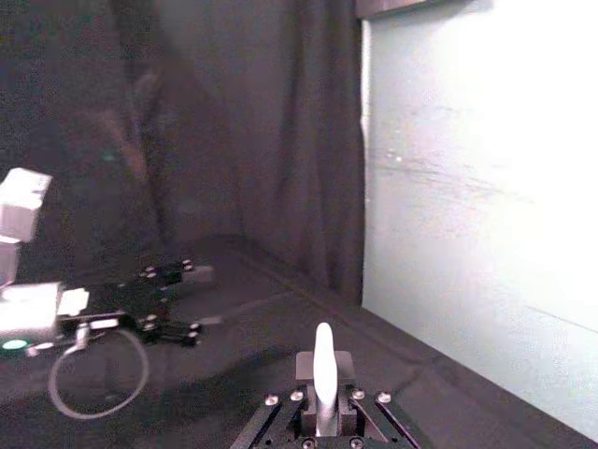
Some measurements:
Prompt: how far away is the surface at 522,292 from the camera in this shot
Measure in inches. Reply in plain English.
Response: I'd say 26.5 in.

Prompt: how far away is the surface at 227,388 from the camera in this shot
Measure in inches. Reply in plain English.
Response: I'd say 16.8 in.

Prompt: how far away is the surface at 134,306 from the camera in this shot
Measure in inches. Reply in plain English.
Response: I'd say 14.8 in.

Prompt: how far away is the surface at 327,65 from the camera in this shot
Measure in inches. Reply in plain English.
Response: I'd say 32.6 in.

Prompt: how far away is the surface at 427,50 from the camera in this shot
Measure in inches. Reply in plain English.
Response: I'd say 28.4 in.

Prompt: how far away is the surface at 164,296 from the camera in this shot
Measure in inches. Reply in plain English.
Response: I'd say 15.5 in.

